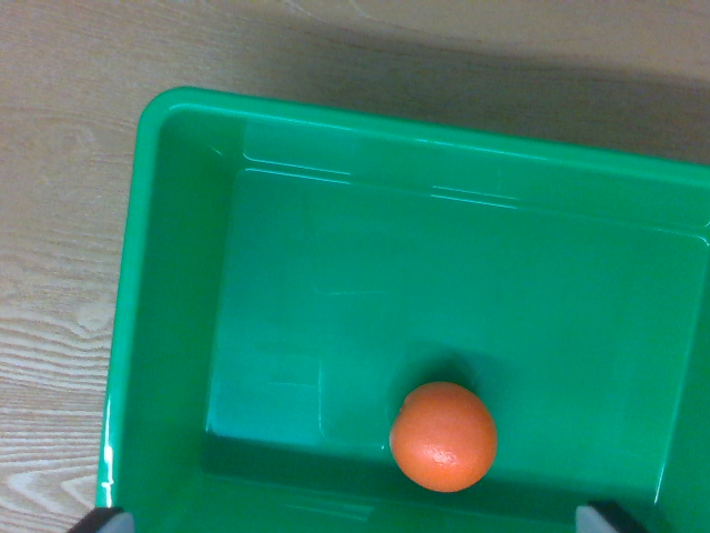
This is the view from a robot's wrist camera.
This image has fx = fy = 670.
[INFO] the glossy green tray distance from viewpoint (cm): 48.3
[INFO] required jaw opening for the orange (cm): 6.8
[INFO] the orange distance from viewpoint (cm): 43.1
